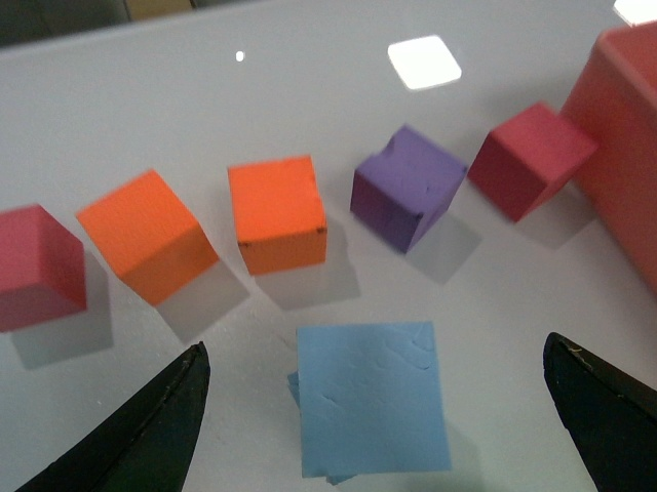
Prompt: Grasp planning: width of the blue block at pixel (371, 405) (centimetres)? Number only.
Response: 5.7

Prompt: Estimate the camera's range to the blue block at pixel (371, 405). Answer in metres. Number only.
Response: 0.165

